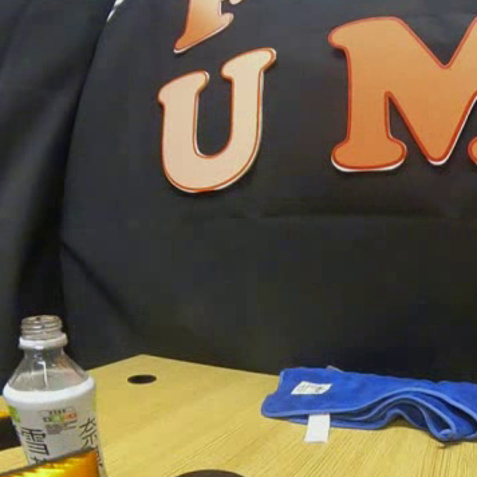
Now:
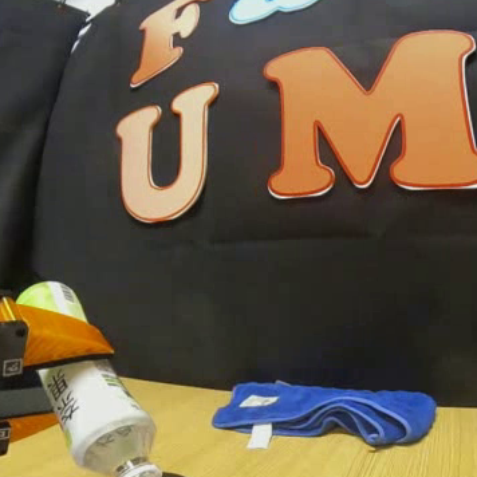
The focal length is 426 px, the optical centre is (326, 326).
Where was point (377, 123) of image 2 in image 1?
[455, 99]
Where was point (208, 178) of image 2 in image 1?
[262, 148]
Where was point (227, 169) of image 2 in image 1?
[284, 138]
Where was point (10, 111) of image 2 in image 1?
[42, 76]
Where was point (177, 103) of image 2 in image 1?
[228, 69]
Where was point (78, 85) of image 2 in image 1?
[115, 51]
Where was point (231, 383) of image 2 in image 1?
[278, 367]
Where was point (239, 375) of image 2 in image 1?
[287, 359]
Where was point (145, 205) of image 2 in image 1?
[189, 174]
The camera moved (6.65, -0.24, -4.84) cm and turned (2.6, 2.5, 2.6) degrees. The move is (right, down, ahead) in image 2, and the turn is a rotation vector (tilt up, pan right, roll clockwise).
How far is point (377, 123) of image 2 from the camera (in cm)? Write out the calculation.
In image 1: (455, 99)
Lens distortion: too large to triangulate
Depth by eye ≈ 59.2 cm
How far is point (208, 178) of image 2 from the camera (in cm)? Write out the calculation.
In image 1: (262, 148)
Lens distortion: too large to triangulate
Depth by eye ≈ 74.2 cm
